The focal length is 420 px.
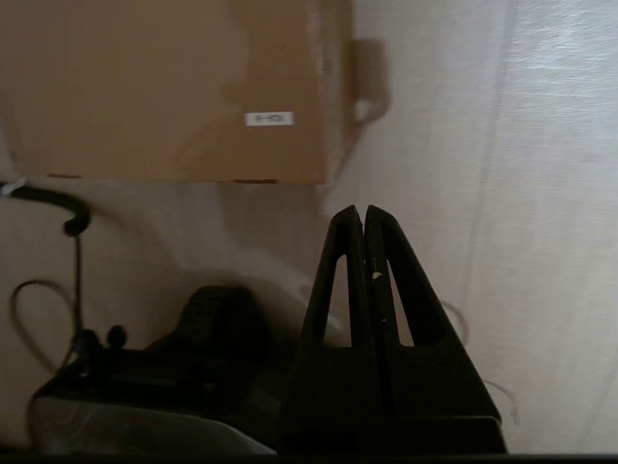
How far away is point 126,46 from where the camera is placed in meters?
0.357

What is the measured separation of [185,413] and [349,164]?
325 mm

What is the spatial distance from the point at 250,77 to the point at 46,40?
194 mm

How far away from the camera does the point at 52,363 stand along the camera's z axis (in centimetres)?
91.0

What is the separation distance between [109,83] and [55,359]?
75.7cm

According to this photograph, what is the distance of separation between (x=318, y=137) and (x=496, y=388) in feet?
1.593

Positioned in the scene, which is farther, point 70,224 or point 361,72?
point 70,224

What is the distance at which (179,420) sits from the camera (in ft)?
1.372

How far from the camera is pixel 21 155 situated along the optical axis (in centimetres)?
43.9

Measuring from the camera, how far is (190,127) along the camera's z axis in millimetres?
376

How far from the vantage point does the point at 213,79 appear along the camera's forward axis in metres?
0.350

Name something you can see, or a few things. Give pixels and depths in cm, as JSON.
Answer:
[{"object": "shoebox", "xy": [159, 90], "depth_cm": 36.8}]

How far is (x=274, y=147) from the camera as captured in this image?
361 mm

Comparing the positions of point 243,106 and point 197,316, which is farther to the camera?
point 197,316

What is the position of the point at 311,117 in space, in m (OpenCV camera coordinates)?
(0.002, -0.095, 0.344)

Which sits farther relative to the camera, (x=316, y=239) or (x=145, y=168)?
(x=316, y=239)

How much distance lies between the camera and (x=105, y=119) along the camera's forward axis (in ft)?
1.300

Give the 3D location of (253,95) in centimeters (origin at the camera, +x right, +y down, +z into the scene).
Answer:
(-4.6, -11.3, 34.7)
